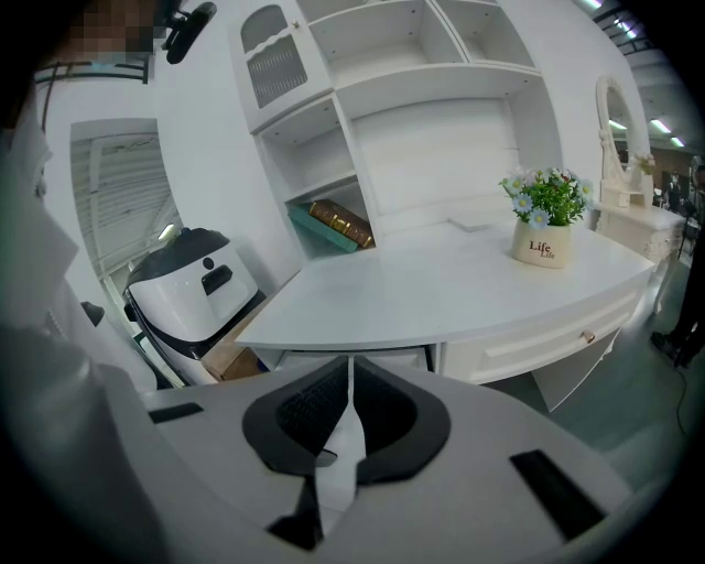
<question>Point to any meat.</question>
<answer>No meat in view, so I can't say.</answer>
<question>camera to point (256, 310) distance pls
A rough figure will do. Answer in a sentence.</question>
<answer>The distance from the camera to point (256, 310) is 0.58 m.</answer>
<question>Is there a book in view?</question>
<answer>yes</answer>
<question>Let me know the depth of point (353, 215). A rough figure will do. Answer in a sentence.</question>
<answer>Along the camera's viewing axis, point (353, 215) is 0.59 m out.</answer>
